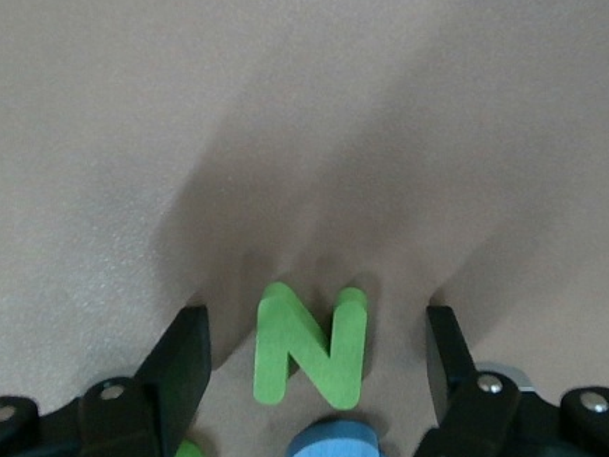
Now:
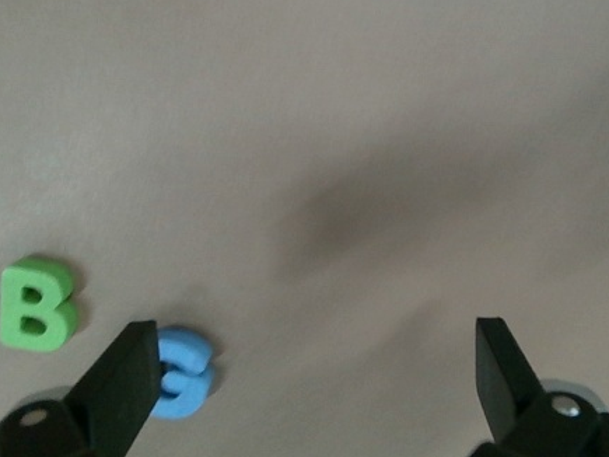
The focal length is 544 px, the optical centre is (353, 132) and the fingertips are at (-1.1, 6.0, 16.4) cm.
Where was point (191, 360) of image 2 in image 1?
[359, 453]
